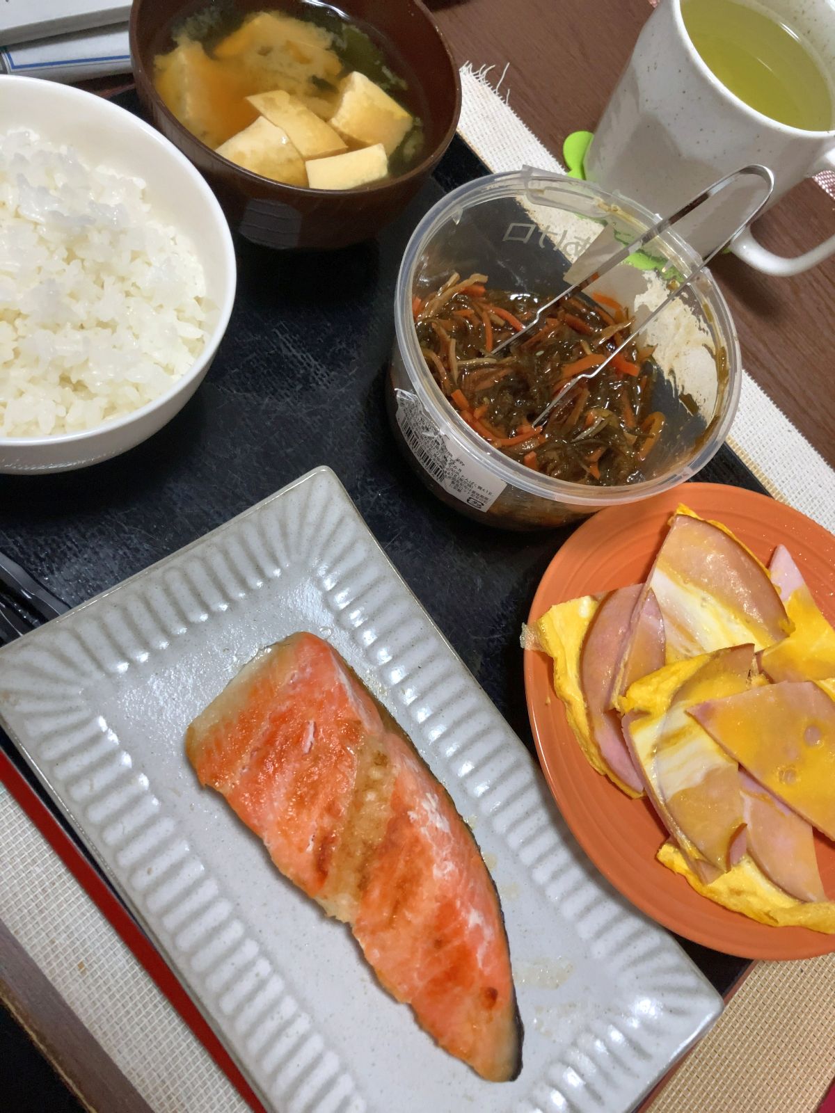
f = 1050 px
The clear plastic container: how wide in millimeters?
121 millimetres

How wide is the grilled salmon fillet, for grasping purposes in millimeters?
52 millimetres

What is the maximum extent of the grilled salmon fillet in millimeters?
147 millimetres

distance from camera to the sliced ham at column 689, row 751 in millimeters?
333 millimetres

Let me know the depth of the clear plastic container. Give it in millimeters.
379 millimetres

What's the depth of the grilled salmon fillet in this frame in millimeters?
316 millimetres

